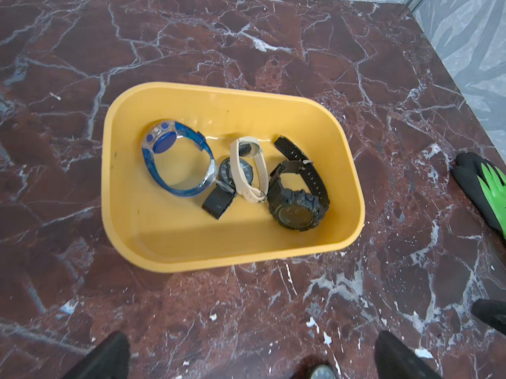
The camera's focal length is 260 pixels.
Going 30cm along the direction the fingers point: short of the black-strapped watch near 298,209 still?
No

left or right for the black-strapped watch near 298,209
Right

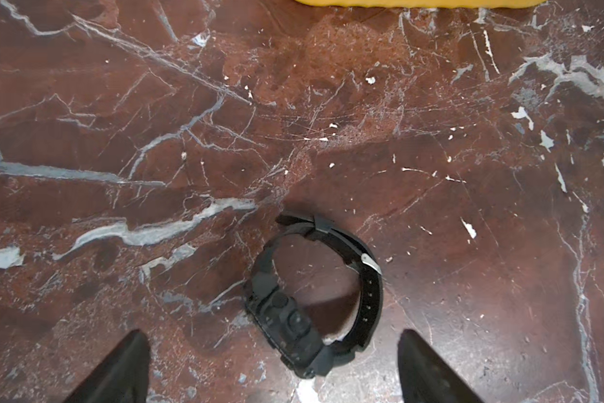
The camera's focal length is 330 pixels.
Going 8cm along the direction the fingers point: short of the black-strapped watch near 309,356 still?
No

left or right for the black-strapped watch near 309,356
Right

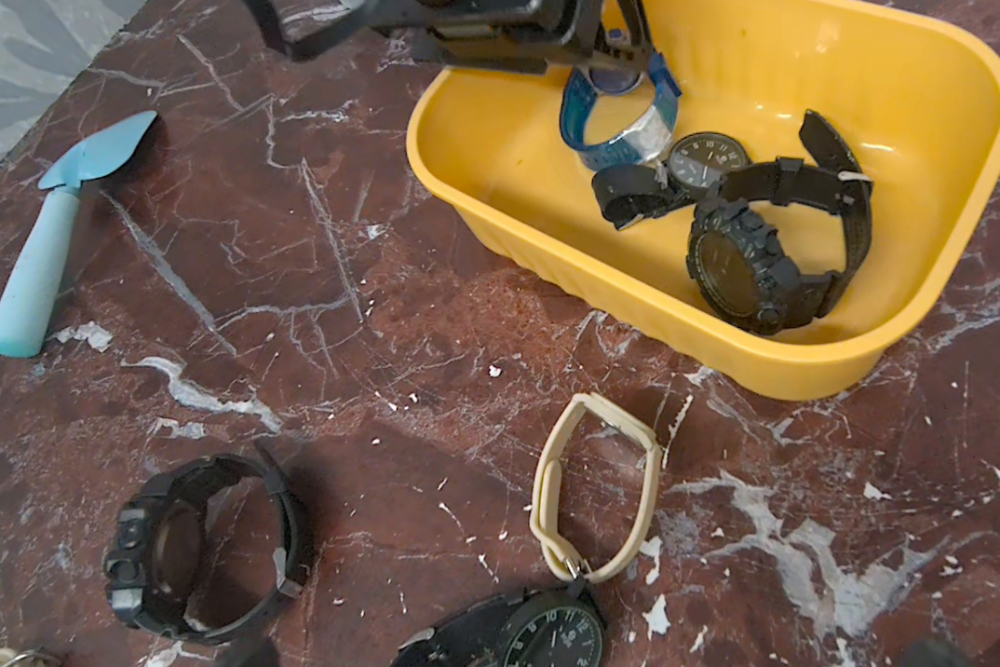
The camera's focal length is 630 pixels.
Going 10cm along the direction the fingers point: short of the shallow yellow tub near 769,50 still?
Yes

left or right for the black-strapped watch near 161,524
Left

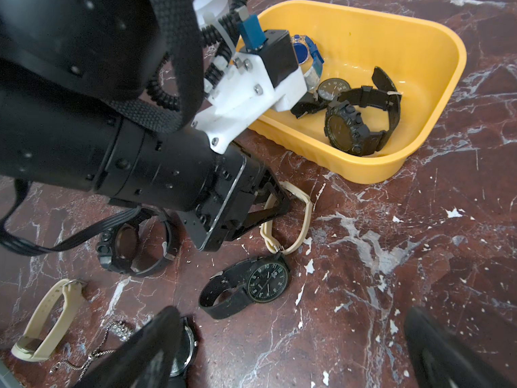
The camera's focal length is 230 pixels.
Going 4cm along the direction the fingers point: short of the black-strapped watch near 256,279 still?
Yes

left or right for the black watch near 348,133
Right

